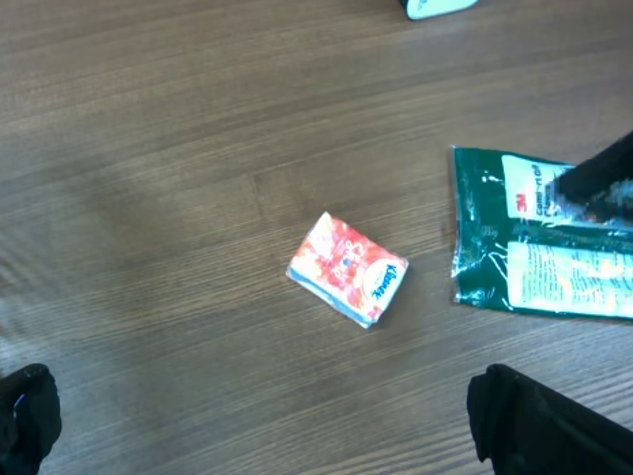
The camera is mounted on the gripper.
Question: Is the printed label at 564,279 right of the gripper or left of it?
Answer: Right!

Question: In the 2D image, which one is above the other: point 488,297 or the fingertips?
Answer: In the 2D image, point 488,297 is above the fingertips.

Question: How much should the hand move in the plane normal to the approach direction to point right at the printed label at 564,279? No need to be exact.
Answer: It's 23 cm to the right and 11 cm down in the gripper's frame.

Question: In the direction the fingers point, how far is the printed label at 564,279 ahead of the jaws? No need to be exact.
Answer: 22 cm along the approach axis.

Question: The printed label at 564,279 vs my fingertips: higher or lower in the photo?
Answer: In the photo, the printed label at 564,279 appears higher than the fingertips.

